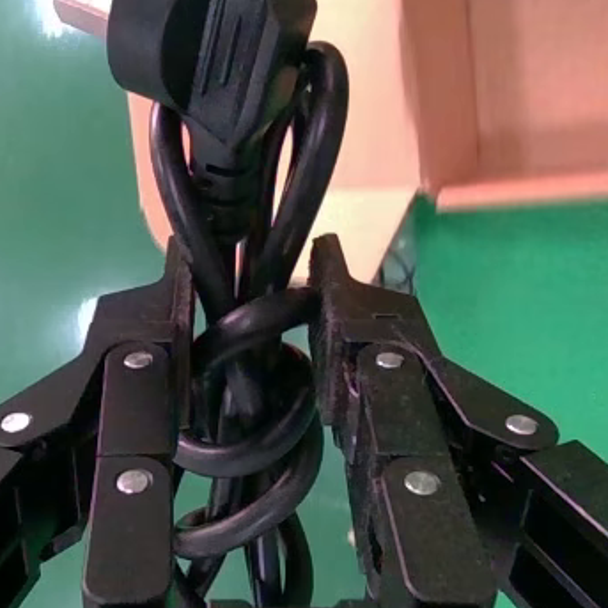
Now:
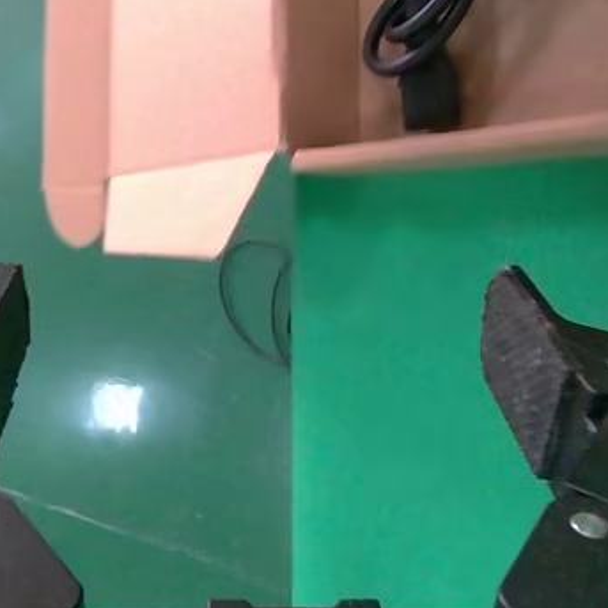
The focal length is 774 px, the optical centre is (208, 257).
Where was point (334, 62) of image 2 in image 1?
[455, 88]
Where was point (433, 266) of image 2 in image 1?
[569, 275]
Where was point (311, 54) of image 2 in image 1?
[438, 86]
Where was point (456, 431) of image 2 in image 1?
[600, 418]
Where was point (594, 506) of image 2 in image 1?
on the gripper
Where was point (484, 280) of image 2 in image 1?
out of view
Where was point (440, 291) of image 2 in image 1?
[578, 298]
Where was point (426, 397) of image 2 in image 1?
[568, 390]
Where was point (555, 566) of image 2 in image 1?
on the gripper
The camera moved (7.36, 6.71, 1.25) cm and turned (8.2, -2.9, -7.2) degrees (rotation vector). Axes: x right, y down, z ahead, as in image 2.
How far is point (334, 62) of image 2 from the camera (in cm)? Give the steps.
Same point in image 1: (455, 88)
Lens distortion: small
Without the rotation = (455, 88) rotated by (-8.2, 2.9, 7.2) degrees = (506, 234)
Parallax in x = 506 - 334 = 172 px
Pixels from centre = 506 - 208 = 298 px
Depth = (focal length · move right - pixels from centre · move ahead) / parallax = (774 · 7.36 - 298 · 1.25) / 172 = (5696.64 - 372.5) / 172 = 5324.14 / 172 = 31.0 cm
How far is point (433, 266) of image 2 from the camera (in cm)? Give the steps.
Same point in image 1: (569, 275)
Lens distortion: small
Without the rotation = (569, 275) rotated by (-8.2, 2.9, 7.2) degrees = (613, 439)
Parallax in x = 613 - 433 = 180 px
Pixels from centre = 613 - 208 = 405 px
Depth = (focal length · move right - pixels from centre · move ahead) / parallax = (774 · 7.36 - 405 · 1.25) / 180 = (5696.64 - 506.25) / 180 = 5190.39 / 180 = 28.8 cm
